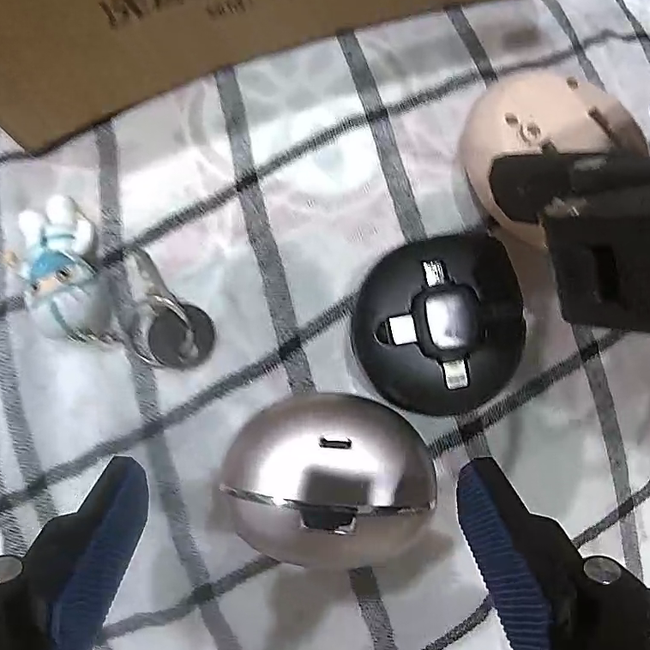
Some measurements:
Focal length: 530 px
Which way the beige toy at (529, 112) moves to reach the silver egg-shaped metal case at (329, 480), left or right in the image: left.
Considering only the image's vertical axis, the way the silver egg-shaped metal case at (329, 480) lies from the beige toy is down.
